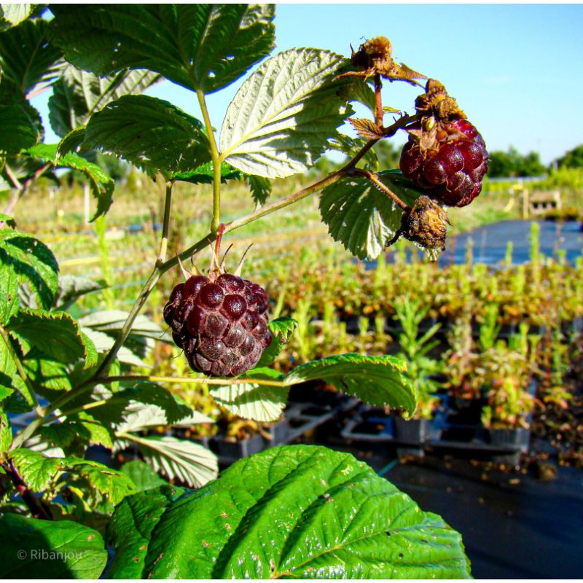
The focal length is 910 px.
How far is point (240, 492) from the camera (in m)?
0.18
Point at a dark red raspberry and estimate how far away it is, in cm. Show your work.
Position in the image: (219, 323)
Opposite edges: (183, 283), (256, 364)
Size in pixels = sqrt((256 - 183)^2 + (364 - 283)^2) = 109 px
True size: about 2.1 cm
Distance from the camera = focal length * true size / size in pixels = 910 * 2.1 / 109 = 17.5 cm
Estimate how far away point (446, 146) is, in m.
0.16
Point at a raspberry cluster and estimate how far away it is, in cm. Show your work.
Position in the image: (444, 150)
Opposite edges: (428, 80), (458, 205)
Size in pixels = sqrt((458 - 428)^2 + (205 - 80)^2) = 129 px
True size: about 2.3 cm
Distance from the camera = focal length * true size / size in pixels = 910 * 2.3 / 129 = 16.2 cm
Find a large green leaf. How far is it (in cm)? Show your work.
Position in the image: (301, 524)
Opposite edges: (158, 521), (458, 535)
Size in pixels = sqrt((458 - 158)^2 + (535 - 521)^2) = 300 px
True size: about 5.8 cm
Distance from the camera = focal length * true size / size in pixels = 910 * 5.8 / 300 = 17.6 cm
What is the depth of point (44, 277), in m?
0.20
